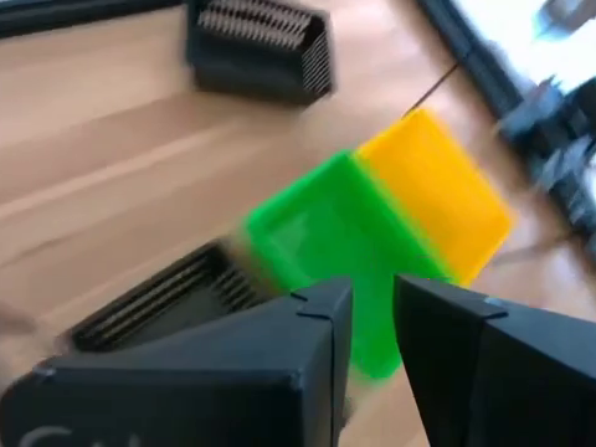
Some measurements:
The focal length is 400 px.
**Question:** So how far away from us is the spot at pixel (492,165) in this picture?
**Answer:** Judging by eye, the spot at pixel (492,165) is 608 millimetres from the camera.

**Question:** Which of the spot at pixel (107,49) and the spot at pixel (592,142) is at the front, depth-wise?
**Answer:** Of the spot at pixel (107,49) and the spot at pixel (592,142), the one in front from the camera's view is the spot at pixel (107,49).

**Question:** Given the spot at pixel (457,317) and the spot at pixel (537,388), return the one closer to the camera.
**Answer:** From the camera's viewpoint, the closer of the spot at pixel (457,317) and the spot at pixel (537,388) is the spot at pixel (537,388).

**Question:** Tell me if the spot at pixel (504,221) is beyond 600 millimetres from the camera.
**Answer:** No.

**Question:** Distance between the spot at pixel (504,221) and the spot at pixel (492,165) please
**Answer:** As the crow flies, the spot at pixel (504,221) to the spot at pixel (492,165) is 219 millimetres.

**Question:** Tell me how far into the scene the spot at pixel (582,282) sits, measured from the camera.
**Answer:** The spot at pixel (582,282) has a depth from the camera of 601 millimetres.

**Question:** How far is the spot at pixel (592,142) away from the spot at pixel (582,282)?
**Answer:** A string stretched from the spot at pixel (592,142) to the spot at pixel (582,282) would measure 231 millimetres.

